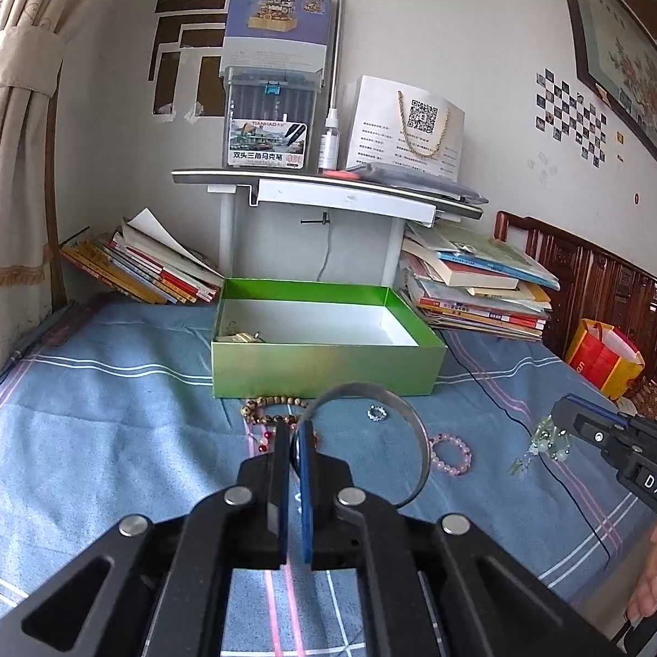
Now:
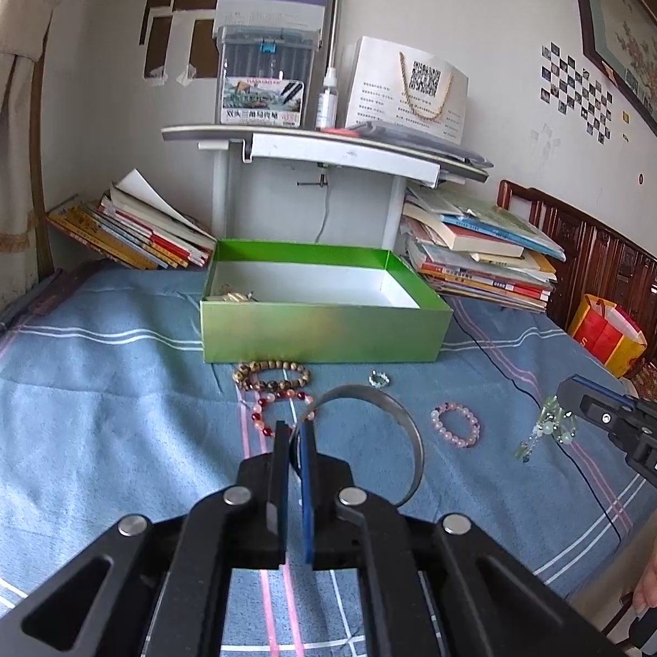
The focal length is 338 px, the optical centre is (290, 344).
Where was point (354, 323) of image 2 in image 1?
[353, 361]
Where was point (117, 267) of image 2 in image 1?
[128, 300]
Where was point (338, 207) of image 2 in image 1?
[340, 244]
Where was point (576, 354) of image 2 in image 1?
[571, 381]
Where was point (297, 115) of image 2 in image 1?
[300, 157]
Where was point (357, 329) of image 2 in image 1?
[356, 366]
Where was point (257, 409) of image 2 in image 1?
[263, 441]
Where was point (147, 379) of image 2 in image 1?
[161, 412]
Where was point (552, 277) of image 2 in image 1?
[547, 306]
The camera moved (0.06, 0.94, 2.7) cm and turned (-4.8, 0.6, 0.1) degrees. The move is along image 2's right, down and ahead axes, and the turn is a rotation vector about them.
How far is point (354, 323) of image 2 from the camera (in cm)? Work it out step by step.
Match in image 1: (353, 361)
Lens distortion: small
With the camera's turn undone = (353, 361) rotated by (4.8, -0.6, -0.1) degrees = (349, 333)
Parallax in y = 333 - 323 = 10 px
Pixels from centre = 333 - 344 = -11 px
Depth = (focal length × move down - pixels from centre × move ahead) / parallax = (338 × 0.94 - (-11) × 2.7) / 10 = (317.72 - (-29.7)) / 10 = 347.42 / 10 = 34.7 cm
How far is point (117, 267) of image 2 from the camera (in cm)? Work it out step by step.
Match in image 1: (128, 300)
Lens distortion: too large to triangulate
Estimated depth ≈ 52.6 cm
